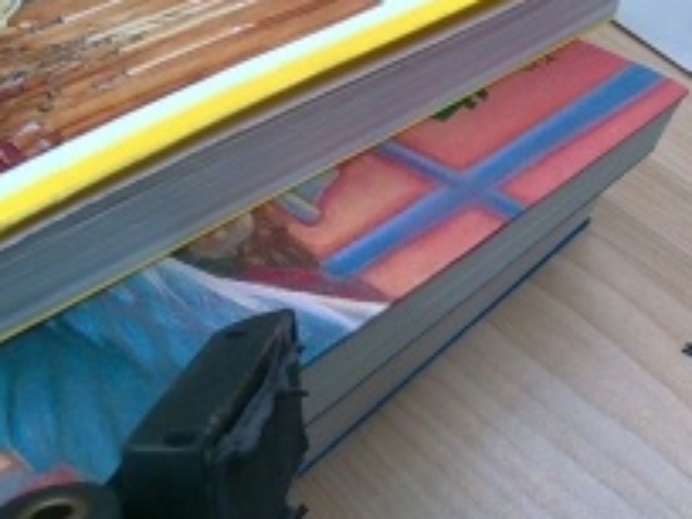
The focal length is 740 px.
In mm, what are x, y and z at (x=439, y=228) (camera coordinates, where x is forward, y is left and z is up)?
(130, -17, 5)

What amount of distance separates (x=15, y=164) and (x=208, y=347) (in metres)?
0.048

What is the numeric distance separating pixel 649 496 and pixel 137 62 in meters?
0.133

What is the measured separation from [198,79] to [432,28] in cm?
4.3

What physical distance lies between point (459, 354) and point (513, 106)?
60 millimetres

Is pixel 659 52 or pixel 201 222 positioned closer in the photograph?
pixel 201 222

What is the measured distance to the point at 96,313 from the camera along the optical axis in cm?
12.1

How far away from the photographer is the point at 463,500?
6.00 inches

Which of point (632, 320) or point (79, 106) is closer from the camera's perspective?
point (79, 106)

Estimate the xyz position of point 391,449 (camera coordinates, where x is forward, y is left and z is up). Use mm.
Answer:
(160, -10, -42)

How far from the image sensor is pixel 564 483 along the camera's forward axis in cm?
15.4

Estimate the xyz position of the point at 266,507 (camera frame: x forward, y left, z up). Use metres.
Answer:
(0.081, 0.009, -0.027)

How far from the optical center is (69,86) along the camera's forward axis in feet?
0.419

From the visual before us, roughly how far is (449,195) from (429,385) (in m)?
0.054

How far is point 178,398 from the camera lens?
3.01 inches

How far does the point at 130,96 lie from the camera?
0.124 m

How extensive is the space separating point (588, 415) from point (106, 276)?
0.355 ft

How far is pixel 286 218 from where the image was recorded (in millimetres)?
133

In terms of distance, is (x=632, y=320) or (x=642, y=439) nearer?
(x=642, y=439)

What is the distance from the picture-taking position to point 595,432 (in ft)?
0.532

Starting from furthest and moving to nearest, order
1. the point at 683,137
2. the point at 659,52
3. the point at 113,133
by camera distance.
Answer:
1. the point at 659,52
2. the point at 683,137
3. the point at 113,133

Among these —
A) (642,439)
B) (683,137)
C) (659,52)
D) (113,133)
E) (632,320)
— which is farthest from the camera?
(659,52)

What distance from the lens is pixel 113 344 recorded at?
0.117 m
